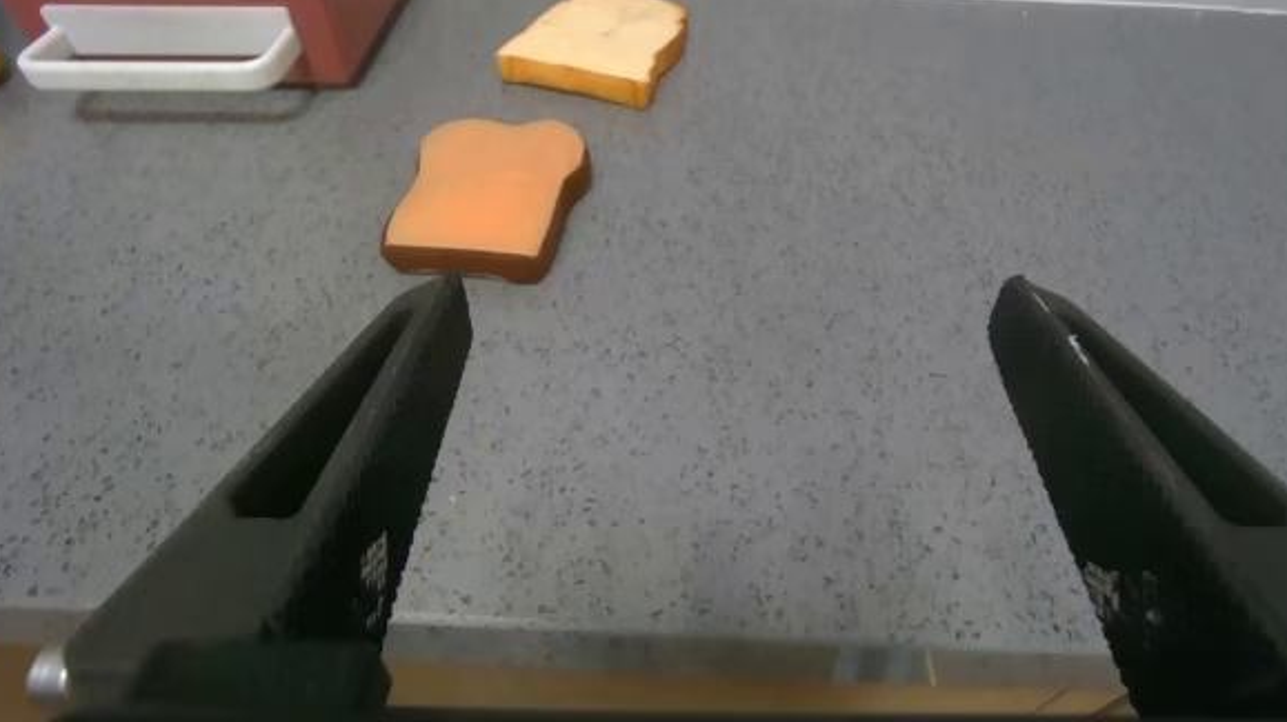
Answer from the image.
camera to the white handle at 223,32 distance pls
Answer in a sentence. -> The distance between the lens and the white handle at 223,32 is 18.4 in.
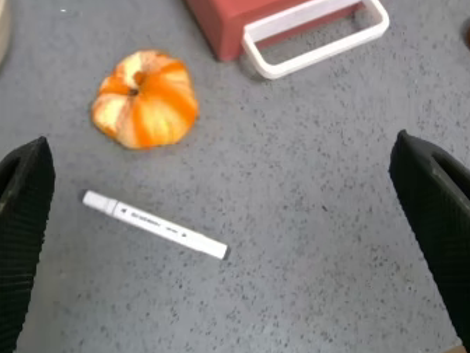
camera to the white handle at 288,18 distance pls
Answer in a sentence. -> The distance between the lens and the white handle at 288,18 is 18.1 in.
